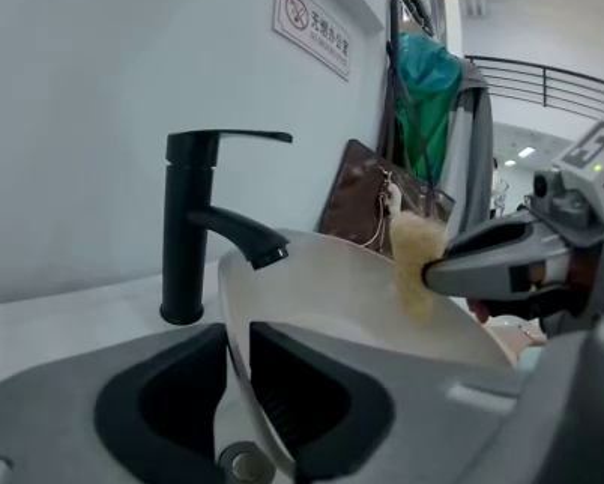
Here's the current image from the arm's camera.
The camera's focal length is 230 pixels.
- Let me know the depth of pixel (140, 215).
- around 21.7 cm
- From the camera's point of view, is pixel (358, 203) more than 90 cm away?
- no
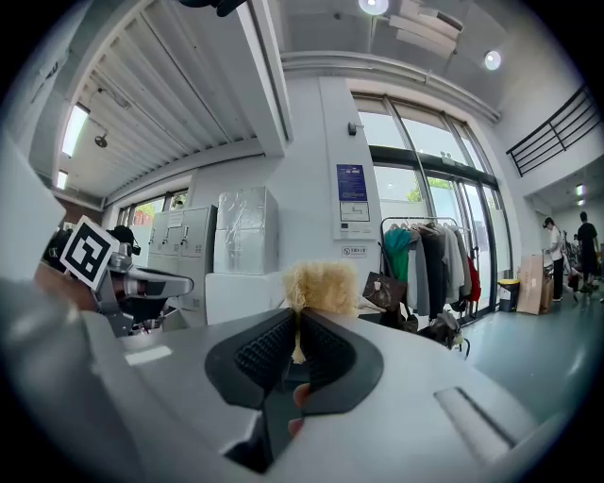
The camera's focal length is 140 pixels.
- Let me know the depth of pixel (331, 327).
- around 7.4 cm
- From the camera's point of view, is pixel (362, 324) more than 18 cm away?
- no
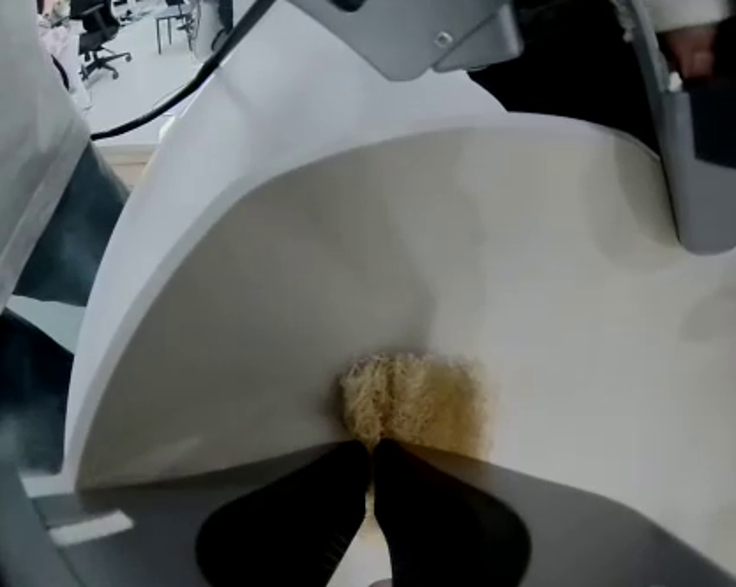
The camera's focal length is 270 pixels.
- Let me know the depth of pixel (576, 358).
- around 9.9 cm
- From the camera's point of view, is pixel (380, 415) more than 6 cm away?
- yes
